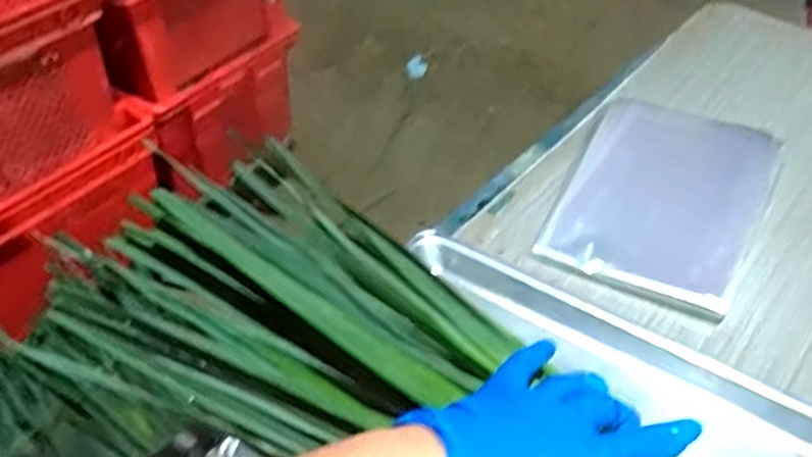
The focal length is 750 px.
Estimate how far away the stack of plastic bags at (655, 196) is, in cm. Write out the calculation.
Edge pixels: (571, 165), (754, 233)
Real size ≈ 21.4 cm
Size in the image = √((754 − 571)² + (233 − 165)²) = 195 px
Depth = focal length × real size ÷ size in the image = 750 × 21.4 ÷ 195 = 82.3 cm
